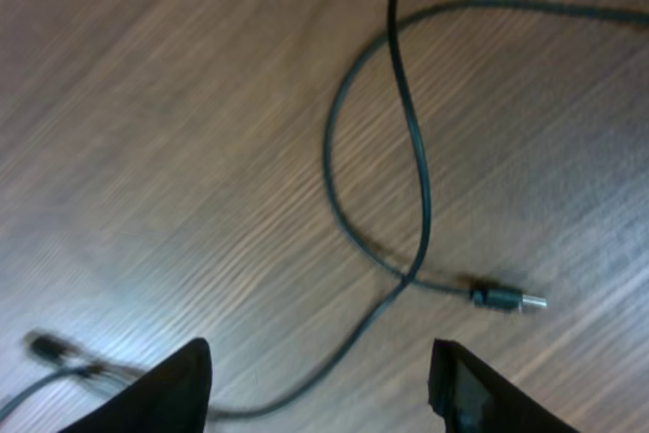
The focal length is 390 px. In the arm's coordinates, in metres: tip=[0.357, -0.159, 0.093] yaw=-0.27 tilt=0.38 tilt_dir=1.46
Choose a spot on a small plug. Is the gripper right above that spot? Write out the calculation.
Small plug: at (492, 295)
Spot straight below the gripper: (340, 274)
Offset right in the picture ≈ 0.074 m
Offset up in the picture ≈ -0.008 m
Picture right, in the arm's axes = (cos(yaw), sin(yaw)) = (cos(-0.27), sin(-0.27)) = (0.964, -0.267)
Picture up, in the arm's axes = (-sin(yaw), cos(yaw)) = (0.267, 0.964)
Move = offset right × picture right + offset up × picture up = 0.074 × (0.964, -0.267) + (-0.008) × (0.267, 0.964) = (0.069, -0.027) m
Target = tip + move = (0.357, -0.159) + (0.069, -0.027) = (0.426, -0.186) m
Distance to move = √(0.069² + (-0.027)²) = 0.074 m
Lined up (within 0.02 m)? 0.074 ≥ 0.02, so no
